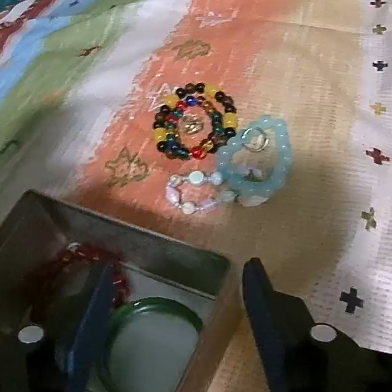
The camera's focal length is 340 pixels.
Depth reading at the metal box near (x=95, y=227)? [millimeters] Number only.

194

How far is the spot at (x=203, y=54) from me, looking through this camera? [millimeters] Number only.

330

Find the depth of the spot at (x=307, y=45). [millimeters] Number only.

309

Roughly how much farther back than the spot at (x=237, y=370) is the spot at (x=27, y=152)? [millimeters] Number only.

124

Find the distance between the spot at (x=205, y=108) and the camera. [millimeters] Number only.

292

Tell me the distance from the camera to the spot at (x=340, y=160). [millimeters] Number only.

239

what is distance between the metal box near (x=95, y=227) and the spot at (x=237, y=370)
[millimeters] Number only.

118

